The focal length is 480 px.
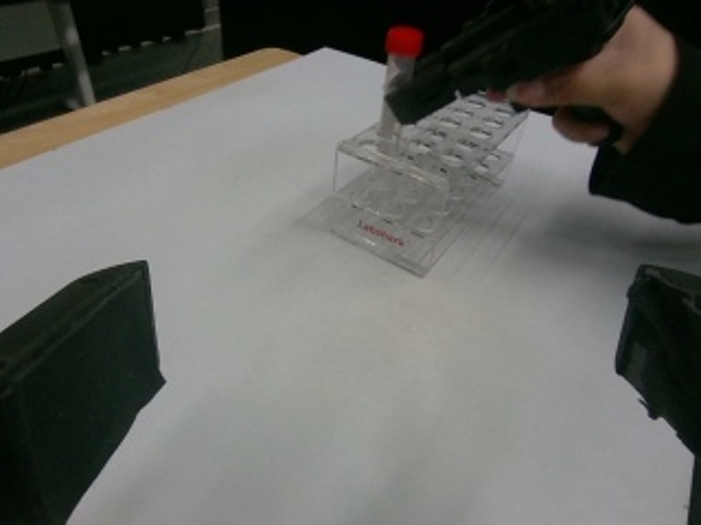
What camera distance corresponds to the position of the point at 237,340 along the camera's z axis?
0.271 metres

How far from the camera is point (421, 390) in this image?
0.839 ft

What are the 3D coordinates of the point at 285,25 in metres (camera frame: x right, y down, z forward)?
(-0.186, -0.682, 1.358)

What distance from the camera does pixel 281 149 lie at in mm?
440

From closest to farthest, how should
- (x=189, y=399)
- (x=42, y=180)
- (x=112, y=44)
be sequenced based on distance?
(x=189, y=399) → (x=42, y=180) → (x=112, y=44)

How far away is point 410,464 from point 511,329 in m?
0.114

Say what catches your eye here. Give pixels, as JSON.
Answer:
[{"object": "clear rack", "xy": [426, 173]}]

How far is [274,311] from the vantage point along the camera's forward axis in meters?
0.290

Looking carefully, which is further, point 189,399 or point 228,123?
point 228,123

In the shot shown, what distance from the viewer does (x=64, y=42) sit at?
152.5 cm

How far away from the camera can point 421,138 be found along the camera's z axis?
1.078 ft

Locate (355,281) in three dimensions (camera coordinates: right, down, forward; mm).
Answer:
(3, 12, 317)

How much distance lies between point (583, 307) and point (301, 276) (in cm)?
18.7

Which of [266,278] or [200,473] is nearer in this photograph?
[200,473]

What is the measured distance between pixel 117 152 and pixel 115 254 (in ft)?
0.464

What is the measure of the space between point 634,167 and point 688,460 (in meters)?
0.173

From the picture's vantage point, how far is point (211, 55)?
7.538 ft

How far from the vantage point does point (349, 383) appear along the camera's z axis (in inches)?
10.04
